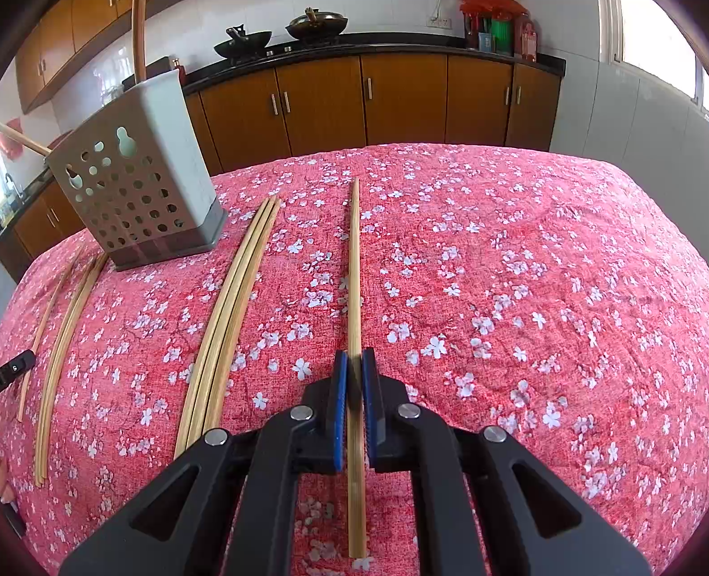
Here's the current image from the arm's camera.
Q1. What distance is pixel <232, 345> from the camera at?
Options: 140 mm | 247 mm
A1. 140 mm

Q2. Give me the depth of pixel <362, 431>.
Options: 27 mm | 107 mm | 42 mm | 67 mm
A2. 107 mm

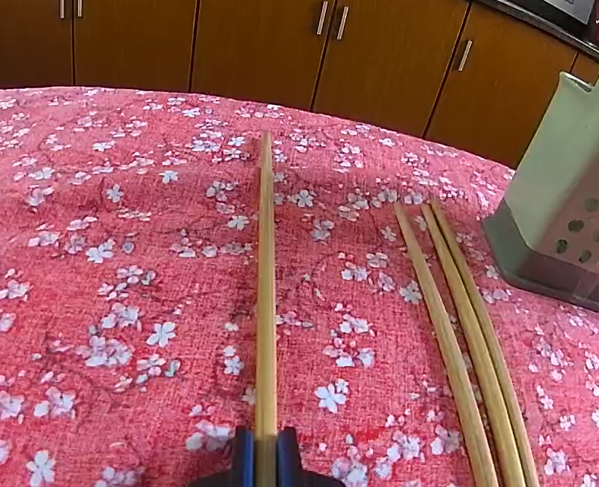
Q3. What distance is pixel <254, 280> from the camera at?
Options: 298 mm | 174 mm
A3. 174 mm

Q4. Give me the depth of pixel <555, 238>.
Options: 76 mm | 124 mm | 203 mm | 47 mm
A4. 203 mm

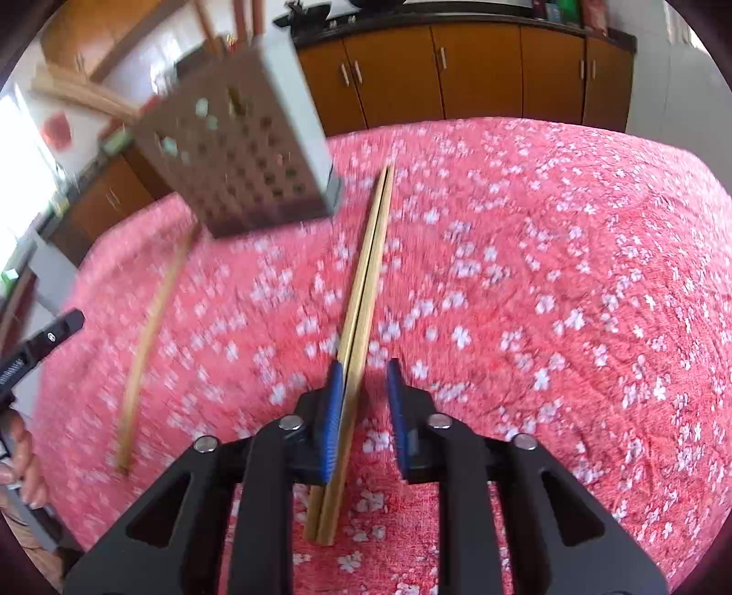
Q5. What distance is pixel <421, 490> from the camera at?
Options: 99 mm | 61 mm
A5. 99 mm

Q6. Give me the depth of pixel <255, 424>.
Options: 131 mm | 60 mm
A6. 131 mm

